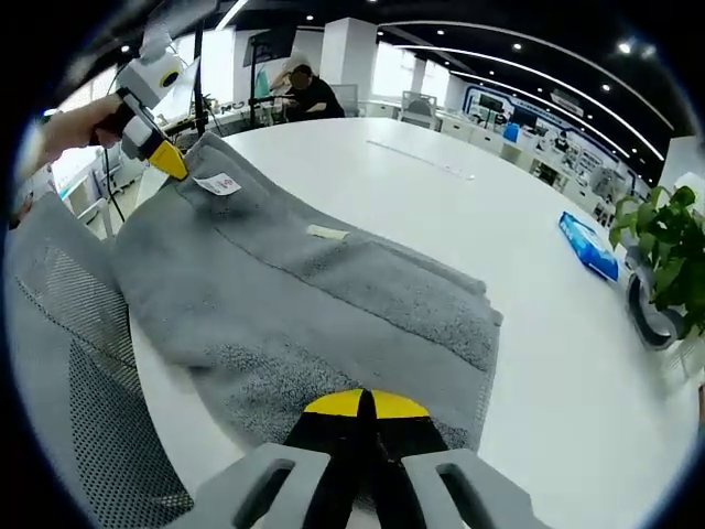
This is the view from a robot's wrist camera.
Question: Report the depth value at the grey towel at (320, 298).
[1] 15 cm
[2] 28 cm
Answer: 1

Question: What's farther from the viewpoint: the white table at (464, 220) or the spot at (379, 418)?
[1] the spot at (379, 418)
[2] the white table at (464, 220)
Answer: 2

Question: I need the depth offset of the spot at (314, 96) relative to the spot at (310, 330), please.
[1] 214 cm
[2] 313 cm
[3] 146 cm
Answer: 3

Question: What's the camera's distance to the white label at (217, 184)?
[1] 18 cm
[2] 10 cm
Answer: 1

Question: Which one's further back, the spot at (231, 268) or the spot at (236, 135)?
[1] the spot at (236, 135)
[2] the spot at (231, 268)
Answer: 1

